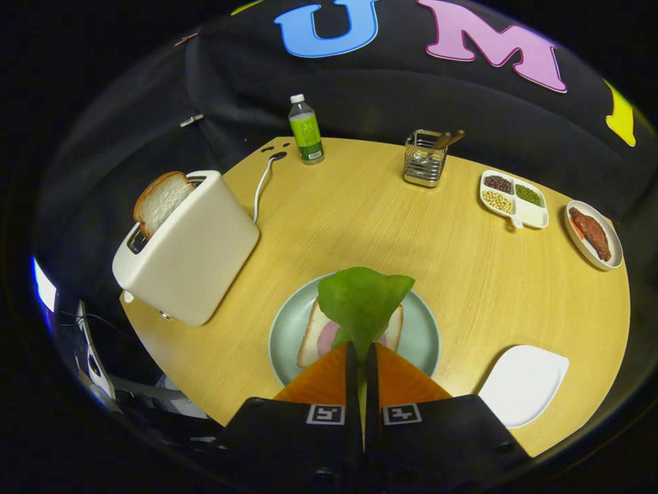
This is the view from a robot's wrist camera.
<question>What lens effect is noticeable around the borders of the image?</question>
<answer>The image has a wide fisheye distortion with dark, curved edges.</answer>
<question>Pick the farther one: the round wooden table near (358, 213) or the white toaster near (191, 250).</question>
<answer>round wooden table</answer>
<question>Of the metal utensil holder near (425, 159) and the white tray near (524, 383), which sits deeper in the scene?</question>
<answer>metal utensil holder</answer>
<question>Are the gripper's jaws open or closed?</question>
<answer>The gripper is closed, with its jaws pinched together.</answer>
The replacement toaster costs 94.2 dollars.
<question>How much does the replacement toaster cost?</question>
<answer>94.2 dollars</answer>
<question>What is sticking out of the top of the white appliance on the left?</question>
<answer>A slice of bread</answer>
